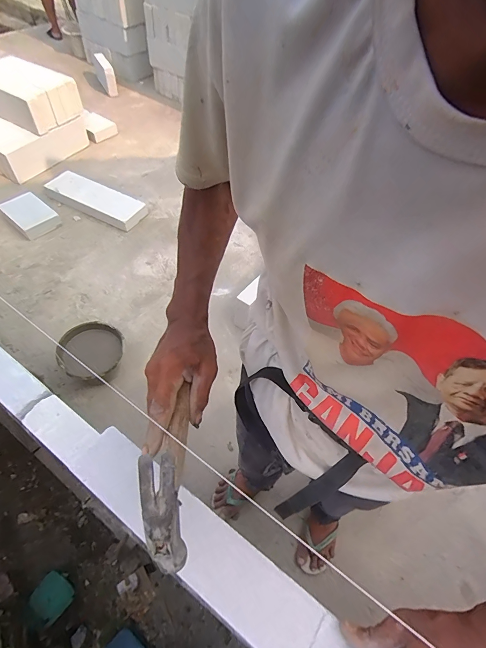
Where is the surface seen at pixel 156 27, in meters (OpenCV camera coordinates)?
(-0.518, -1.781, 2.070)

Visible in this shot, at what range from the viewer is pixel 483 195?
0.152m

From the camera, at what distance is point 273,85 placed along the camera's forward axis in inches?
7.95

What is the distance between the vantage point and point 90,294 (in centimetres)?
165.5

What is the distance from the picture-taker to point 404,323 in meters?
0.222

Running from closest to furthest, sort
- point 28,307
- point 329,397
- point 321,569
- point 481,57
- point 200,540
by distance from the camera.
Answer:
point 481,57 < point 329,397 < point 200,540 < point 321,569 < point 28,307

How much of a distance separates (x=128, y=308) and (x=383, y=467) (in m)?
1.471

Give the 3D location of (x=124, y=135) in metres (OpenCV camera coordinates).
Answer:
(-0.769, -1.222, 2.235)

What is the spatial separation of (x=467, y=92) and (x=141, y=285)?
1.666 m

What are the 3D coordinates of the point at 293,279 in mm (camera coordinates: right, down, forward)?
(40, -35, 272)

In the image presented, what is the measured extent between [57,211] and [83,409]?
3.850 ft

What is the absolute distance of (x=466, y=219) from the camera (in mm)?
162

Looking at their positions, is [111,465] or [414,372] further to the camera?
[111,465]

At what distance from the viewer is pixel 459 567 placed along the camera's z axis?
1.079 m

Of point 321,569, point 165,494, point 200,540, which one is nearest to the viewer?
point 165,494

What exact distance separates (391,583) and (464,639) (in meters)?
0.963

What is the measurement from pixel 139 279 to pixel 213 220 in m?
1.364

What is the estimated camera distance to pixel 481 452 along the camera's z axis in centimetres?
24.8

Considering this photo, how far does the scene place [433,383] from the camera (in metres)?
0.245

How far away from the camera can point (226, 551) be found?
402 mm

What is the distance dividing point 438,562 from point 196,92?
4.637 ft

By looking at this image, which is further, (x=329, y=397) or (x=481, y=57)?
(x=329, y=397)

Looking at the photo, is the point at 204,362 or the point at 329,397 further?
the point at 204,362
